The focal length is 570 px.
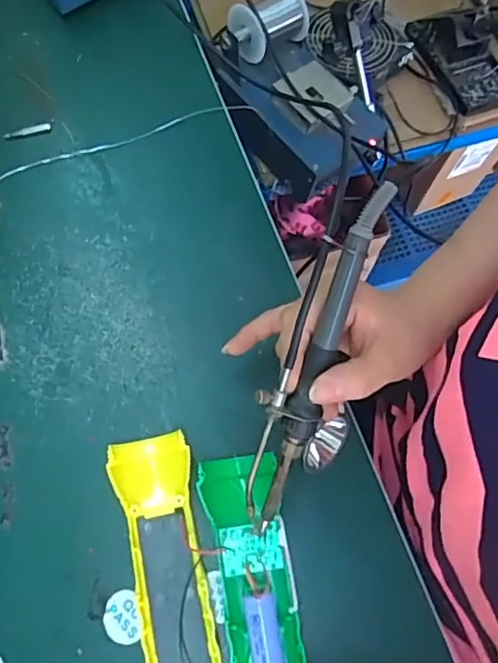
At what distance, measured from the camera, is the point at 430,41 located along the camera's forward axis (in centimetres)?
72.6

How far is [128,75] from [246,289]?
24.5 cm

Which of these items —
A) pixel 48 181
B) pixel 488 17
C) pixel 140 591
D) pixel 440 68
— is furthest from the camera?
pixel 440 68

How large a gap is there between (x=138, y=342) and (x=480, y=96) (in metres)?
0.581

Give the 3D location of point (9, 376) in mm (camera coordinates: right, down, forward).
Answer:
(-177, 30, 410)

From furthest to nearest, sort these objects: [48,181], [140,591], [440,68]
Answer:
[440,68]
[48,181]
[140,591]

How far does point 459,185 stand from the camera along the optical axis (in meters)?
1.239

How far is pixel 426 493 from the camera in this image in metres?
0.369

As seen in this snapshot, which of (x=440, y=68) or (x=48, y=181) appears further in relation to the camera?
(x=440, y=68)

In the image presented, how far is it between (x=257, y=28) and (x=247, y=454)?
452 mm

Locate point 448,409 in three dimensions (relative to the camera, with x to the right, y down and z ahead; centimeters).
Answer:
(10.3, 3.7, 32.2)

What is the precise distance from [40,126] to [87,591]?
36.7cm

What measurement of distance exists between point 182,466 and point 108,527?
0.062 meters

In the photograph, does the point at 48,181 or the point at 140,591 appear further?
the point at 48,181

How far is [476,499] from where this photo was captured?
29.8cm

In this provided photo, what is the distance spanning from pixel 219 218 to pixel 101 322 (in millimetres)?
128

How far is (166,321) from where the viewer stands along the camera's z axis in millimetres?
430

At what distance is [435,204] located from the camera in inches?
50.96

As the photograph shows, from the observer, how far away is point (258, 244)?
45.1 cm

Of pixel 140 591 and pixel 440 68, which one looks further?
pixel 440 68

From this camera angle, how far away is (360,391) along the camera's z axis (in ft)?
1.054

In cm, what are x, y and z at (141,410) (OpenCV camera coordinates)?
(-7.9, 5.2, 40.8)

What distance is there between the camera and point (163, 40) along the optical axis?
0.508 meters
